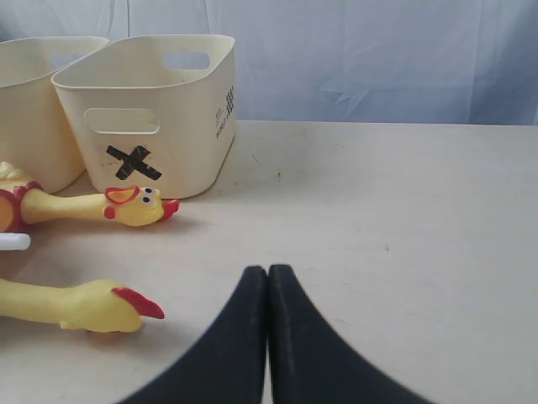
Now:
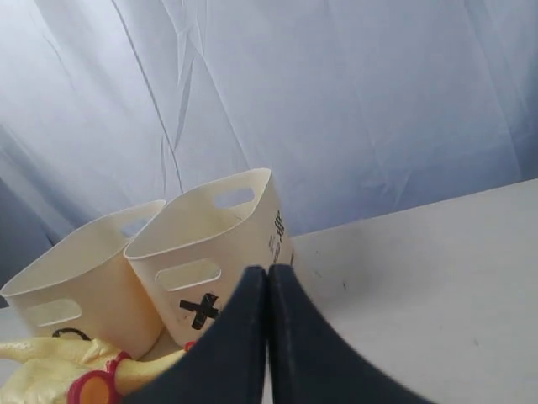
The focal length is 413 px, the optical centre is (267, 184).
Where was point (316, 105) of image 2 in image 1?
out of view
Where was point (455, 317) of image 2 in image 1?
[373, 225]
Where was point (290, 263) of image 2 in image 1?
[230, 143]
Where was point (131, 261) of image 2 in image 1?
[58, 89]
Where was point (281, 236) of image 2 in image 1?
[229, 112]
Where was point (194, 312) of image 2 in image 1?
[121, 161]
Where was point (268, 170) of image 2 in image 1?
[232, 40]
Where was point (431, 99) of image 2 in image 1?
[417, 16]
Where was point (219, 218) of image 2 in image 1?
[166, 77]
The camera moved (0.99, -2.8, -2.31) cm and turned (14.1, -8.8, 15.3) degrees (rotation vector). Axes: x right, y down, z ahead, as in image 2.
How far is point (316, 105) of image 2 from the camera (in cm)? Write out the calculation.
In image 1: out of view, so can't triangulate
Estimated depth ≈ 76.2 cm
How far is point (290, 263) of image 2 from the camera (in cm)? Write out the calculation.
In image 1: (230, 143)
Lens distortion: small
With the camera's turn undone = (230, 143) rotated by (-14.1, 8.8, -15.3) degrees = (297, 247)
Shift in y = 247 - 263 = -16 px
Pixels from centre = 247 - 184 = 63 px
Depth = (focal length * move down - pixels from centre * move ahead) / shift = (413 * (-2.8) - 63 * (-2.31)) / (-16) = (-1156.4 - (-145.53)) / (-16) = -1010.87 / (-16) = 63.2 cm
